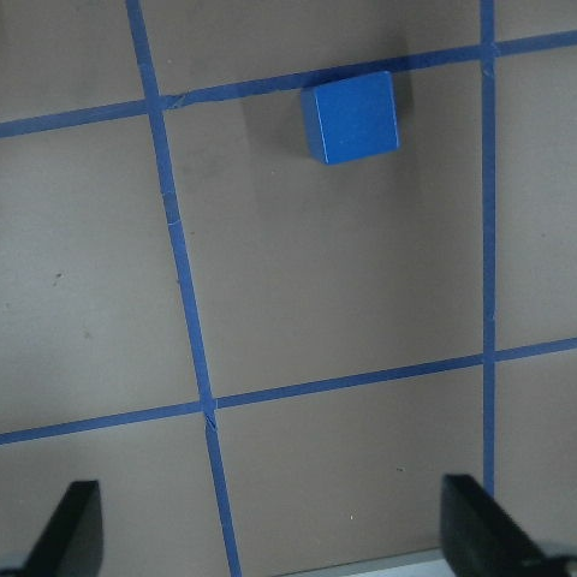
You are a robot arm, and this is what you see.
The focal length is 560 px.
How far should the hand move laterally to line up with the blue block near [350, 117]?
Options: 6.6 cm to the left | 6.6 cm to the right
6.6 cm to the right
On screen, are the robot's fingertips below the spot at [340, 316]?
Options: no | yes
yes
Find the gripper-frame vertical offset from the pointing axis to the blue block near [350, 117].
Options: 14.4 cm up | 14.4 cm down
14.4 cm up
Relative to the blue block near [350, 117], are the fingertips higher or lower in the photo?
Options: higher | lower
lower
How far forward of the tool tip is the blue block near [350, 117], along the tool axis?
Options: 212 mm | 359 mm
212 mm
